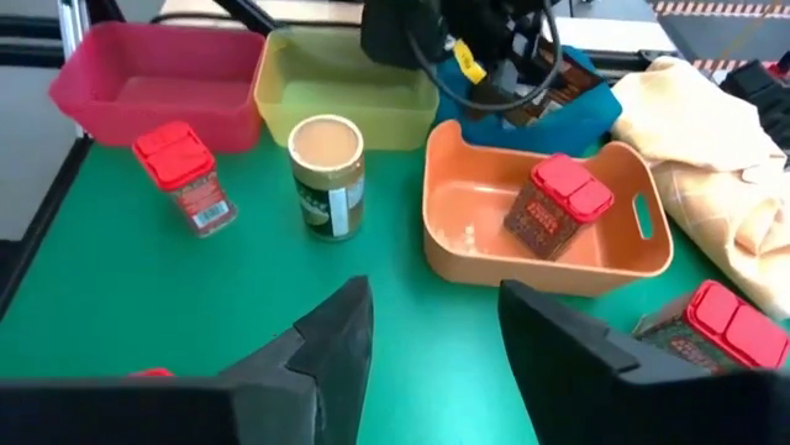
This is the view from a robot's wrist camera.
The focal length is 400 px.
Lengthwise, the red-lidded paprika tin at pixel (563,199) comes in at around 89 mm.
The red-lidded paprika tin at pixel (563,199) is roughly 59 mm across.
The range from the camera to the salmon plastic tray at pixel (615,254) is 382 mm.
